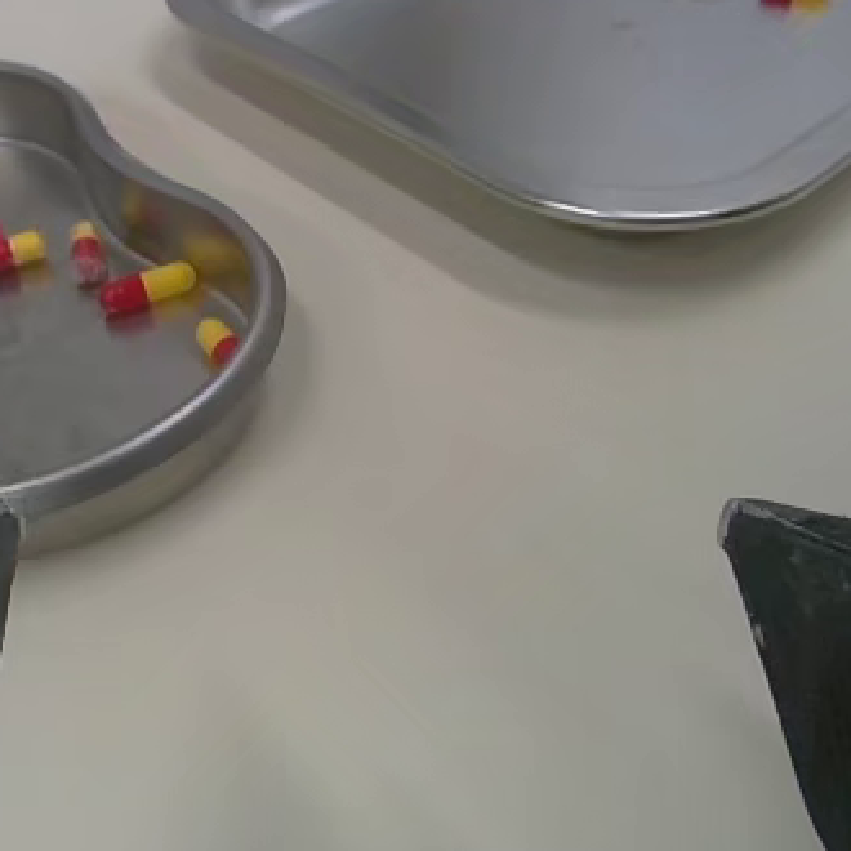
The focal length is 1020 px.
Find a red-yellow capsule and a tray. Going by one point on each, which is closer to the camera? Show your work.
Red-yellow capsule: at (127, 295), depth ≈ 23.3 cm
Tray: at (746, 99), depth ≈ 27.6 cm
Comparison: 23.3 < 27.6
Closer to the camera: red-yellow capsule
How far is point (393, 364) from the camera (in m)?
0.22
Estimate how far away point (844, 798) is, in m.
0.08
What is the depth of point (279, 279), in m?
0.21
